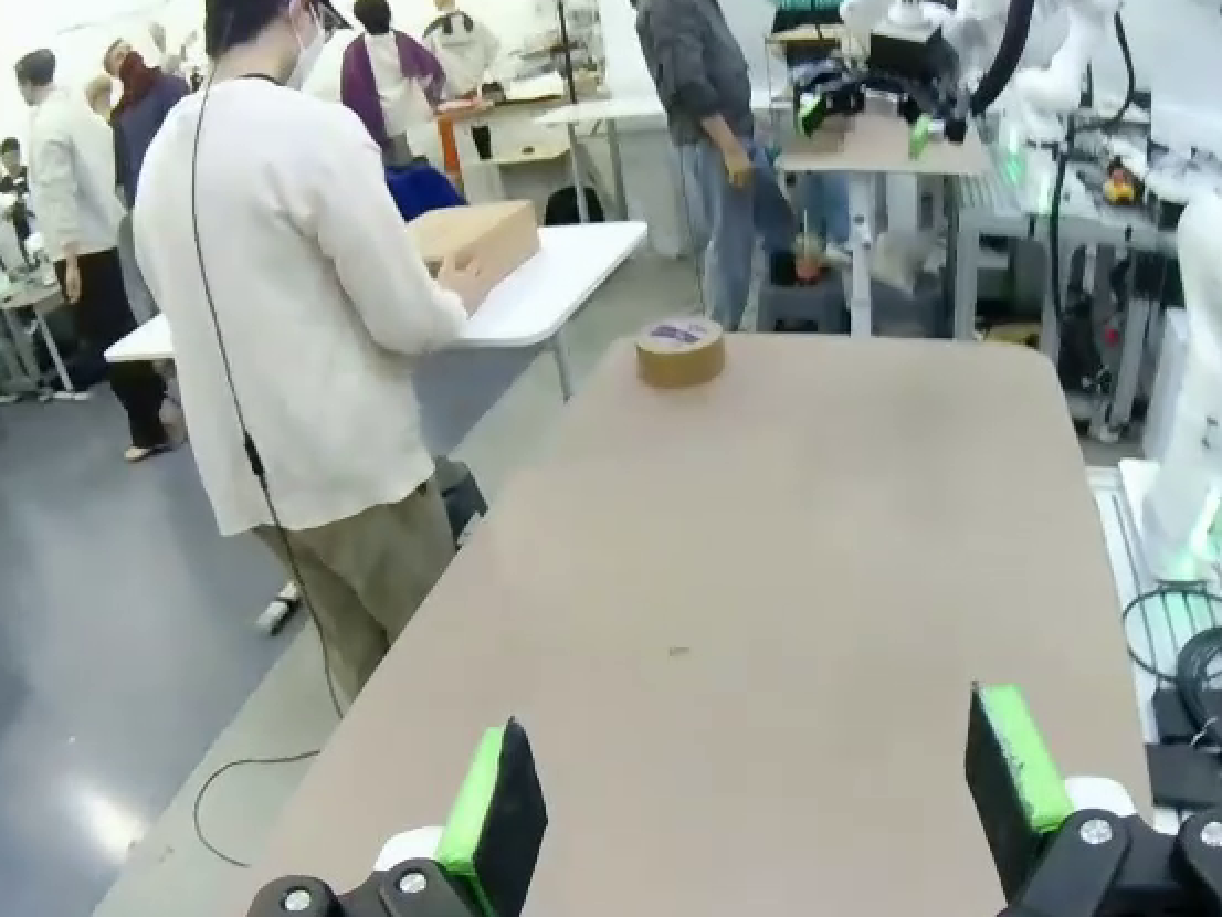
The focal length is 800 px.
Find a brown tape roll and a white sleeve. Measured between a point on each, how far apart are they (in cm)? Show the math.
Brown tape roll: pixel (679, 348), depth ~ 95.5 cm
White sleeve: pixel (407, 312), depth ~ 89.1 cm
Offset in the image plane ~ 32.1 cm
Depth offset = 95.5 - 89.1 = 6.4 cm
Total distance = sqrt(offset in the image plane**2 + depth offset**2) = sqrt(32.1**2 + 6.4**2) = 32.7 cm
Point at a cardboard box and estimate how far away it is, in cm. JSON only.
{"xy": [496, 235], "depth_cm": 138.2}
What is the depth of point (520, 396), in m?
2.909
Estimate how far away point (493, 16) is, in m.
4.236
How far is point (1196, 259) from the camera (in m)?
0.702
